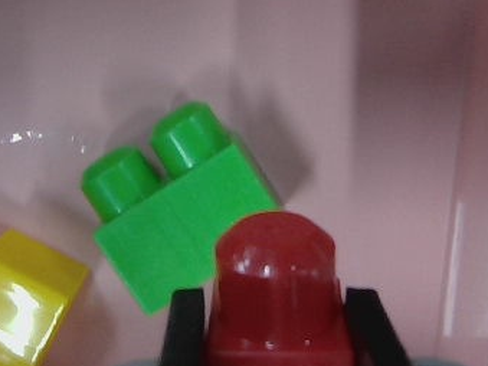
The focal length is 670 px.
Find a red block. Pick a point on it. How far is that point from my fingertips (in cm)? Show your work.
Where the fingertips would meet: at (273, 329), depth ~ 16.0 cm
Red block: at (277, 343), depth ~ 13.8 cm
Ahead = object depth - fingertip depth = 13.8 - 16.0 = -2.2 cm
Right of the fingertips ~ -0.1 cm
Down from the fingertips ~ -0.5 cm
Straight-line distance = sqrt(ahead**2 + right**2 + down**2) = sqrt((-2.2)**2 + (-0.1)**2 + (-0.5)**2) = 2.3 cm
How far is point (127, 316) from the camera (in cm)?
28.4
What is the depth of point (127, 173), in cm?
25.0
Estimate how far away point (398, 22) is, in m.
0.268
